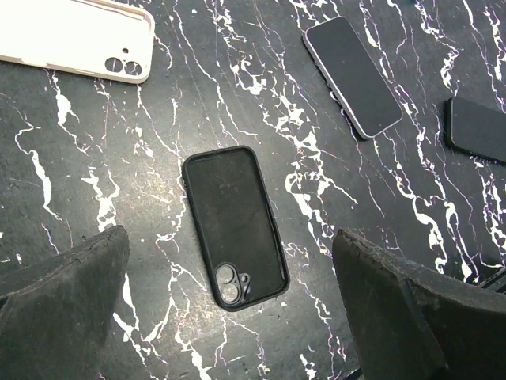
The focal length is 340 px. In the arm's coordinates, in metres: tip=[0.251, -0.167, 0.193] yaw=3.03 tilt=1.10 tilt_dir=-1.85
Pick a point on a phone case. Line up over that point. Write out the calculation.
Phone case: at (265, 268)
Going straight down, the gripper lands at: (170, 247)
Gap right in the picture ≈ 0.094 m
Gap up in the picture ≈ -0.020 m
Picture right, in the arm's axes = (cos(yaw), sin(yaw)) = (cos(3.03), sin(3.03)) = (-0.994, 0.111)
Picture up, in the arm's axes = (-sin(yaw), cos(yaw)) = (-0.111, -0.994)
Move = gap right × picture right + gap up × picture up = 0.094 × (-0.994, 0.111) + (-0.020) × (-0.111, -0.994) = (-0.091, 0.030) m
Goal = tip + move = (0.251, -0.167) + (-0.091, 0.030) = (0.160, -0.137) m
Distance to move = √((-0.091)² + 0.030²) = 0.096 m
Already lined up (within 0.02 m)? 0.096 ≥ 0.02, so no
